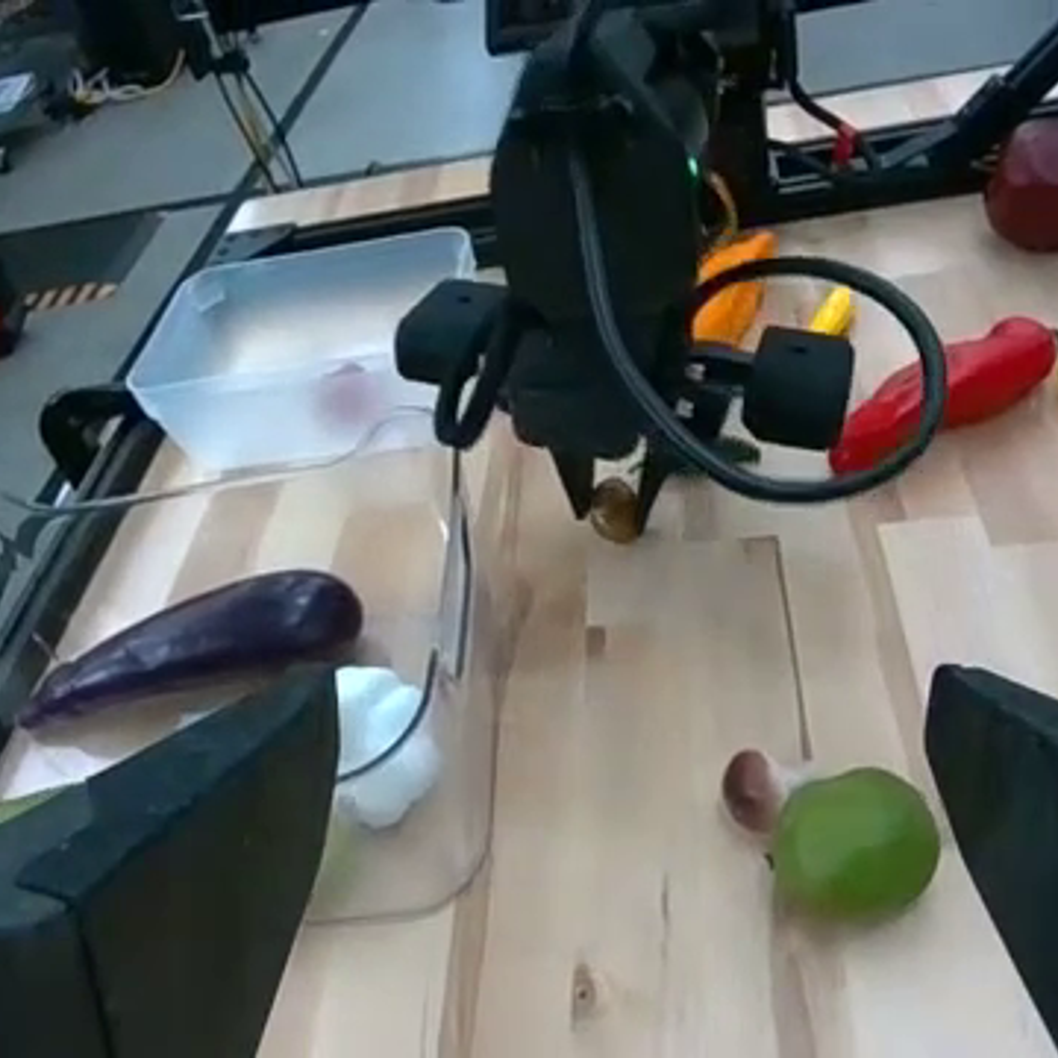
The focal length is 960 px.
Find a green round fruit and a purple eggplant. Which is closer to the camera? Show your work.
Green round fruit: at (853, 836), depth ≈ 29.0 cm
Purple eggplant: at (280, 618), depth ≈ 40.9 cm
Compare the depths: 29.0 < 40.9
Closer: green round fruit
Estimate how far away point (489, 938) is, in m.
0.33
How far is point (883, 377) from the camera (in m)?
0.49
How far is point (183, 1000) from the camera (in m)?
0.07
